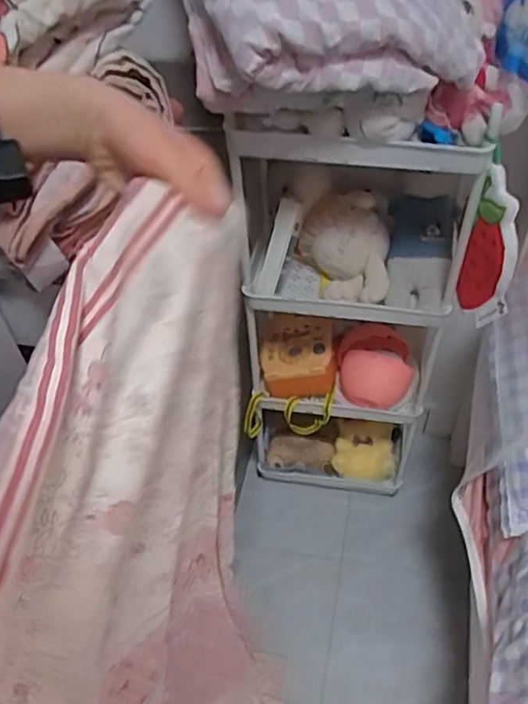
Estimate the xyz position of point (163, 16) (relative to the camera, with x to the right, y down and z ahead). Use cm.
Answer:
(-12.4, -40.9, 83.0)

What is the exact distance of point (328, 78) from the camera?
690 mm

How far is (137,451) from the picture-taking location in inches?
16.92

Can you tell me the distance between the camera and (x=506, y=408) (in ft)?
2.974

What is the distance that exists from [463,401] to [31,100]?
1344 millimetres

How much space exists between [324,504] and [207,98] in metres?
1.013

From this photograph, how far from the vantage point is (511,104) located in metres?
0.846

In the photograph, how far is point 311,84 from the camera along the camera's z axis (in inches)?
27.12

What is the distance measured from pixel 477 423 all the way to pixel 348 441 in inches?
18.47

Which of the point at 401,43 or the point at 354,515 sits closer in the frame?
the point at 401,43

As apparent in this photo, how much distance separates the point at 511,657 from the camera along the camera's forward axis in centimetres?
72.5

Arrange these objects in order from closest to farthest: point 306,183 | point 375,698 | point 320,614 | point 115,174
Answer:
point 115,174
point 306,183
point 375,698
point 320,614

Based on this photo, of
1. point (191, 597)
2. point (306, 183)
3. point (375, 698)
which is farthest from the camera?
point (375, 698)

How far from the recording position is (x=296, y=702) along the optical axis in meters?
1.113

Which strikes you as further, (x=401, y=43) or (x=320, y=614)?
(x=320, y=614)

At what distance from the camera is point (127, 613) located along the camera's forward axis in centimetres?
62.6

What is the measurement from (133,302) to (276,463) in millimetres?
1093

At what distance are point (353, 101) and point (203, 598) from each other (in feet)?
2.218

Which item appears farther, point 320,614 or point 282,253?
point 320,614

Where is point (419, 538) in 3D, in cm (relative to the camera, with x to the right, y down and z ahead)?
(37.2, 44.7, 137.9)

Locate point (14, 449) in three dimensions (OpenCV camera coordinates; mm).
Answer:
(-133, 54, 324)

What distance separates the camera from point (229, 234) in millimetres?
445

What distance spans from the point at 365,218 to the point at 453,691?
2.977 ft
